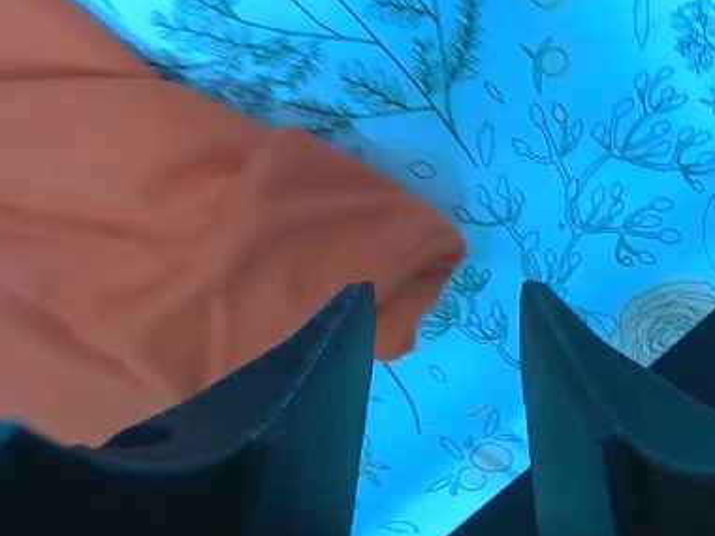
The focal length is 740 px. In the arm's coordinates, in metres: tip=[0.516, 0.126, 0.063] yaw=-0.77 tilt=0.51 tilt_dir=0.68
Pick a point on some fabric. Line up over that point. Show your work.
Fabric: at (81, 239)
Spot straight below the gripper: (438, 230)
Error right in the picture ≈ -0.085 m
Error up in the picture ≈ 0.001 m
Picture right, in the arm's axes = (cos(yaw), sin(yaw)) = (cos(-0.77), sin(-0.77)) = (0.718, -0.696)
Picture up, in the arm's axes = (-sin(yaw), cos(yaw)) = (0.696, 0.718)
Move = error right × picture right + error up × picture up = -0.085 × (0.718, -0.696) + 0.001 × (0.696, 0.718) = (-0.060, 0.060) m
Goal = tip + move = (0.516, 0.126) + (-0.060, 0.060) = (0.456, 0.186) m
Distance to move = √((-0.060)² + 0.060²) = 0.085 m
Already lined up (within 0.02 m)? 0.085 ≥ 0.02, so no
